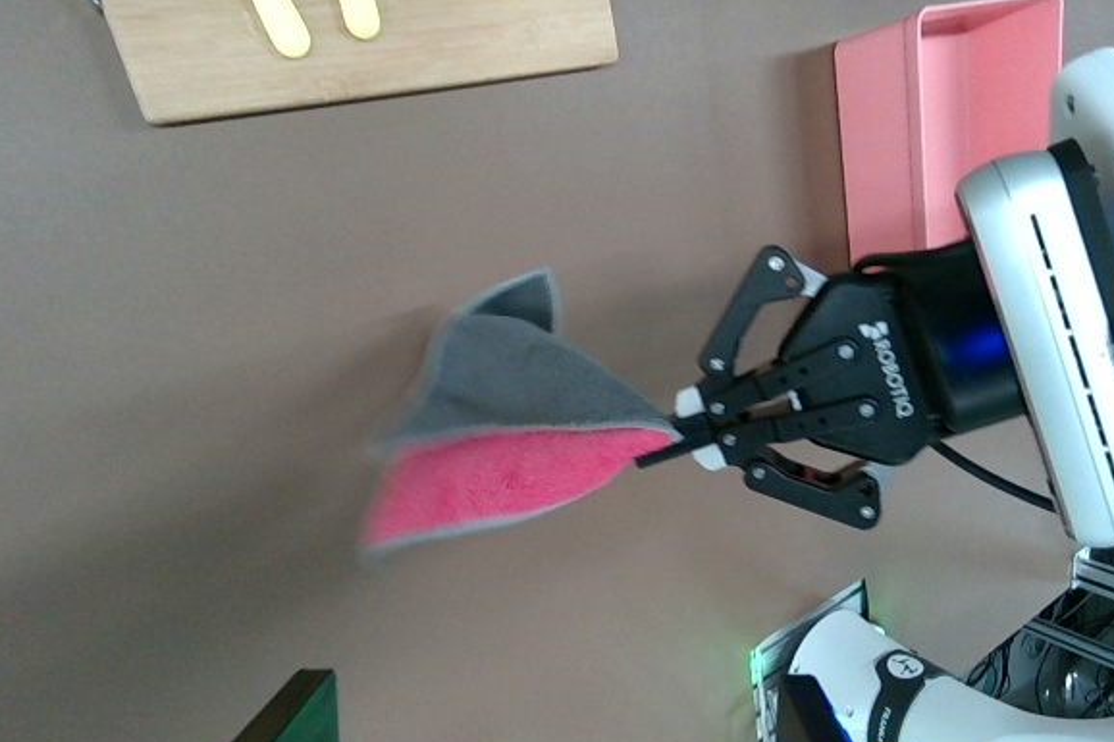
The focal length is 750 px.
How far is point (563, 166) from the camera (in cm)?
59.3
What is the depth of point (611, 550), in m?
0.692
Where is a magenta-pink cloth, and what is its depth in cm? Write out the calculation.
Location: (478, 482)
Edge pixels: (506, 433), (522, 516)
Size in pixels = √((522 - 506)² + (516 - 433)²) = 85 px
Real size ≈ 3.9 cm
Depth = focal length × real size / size in pixels = 750 × 3.9 / 85 = 34.4 cm
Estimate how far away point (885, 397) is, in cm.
28.9
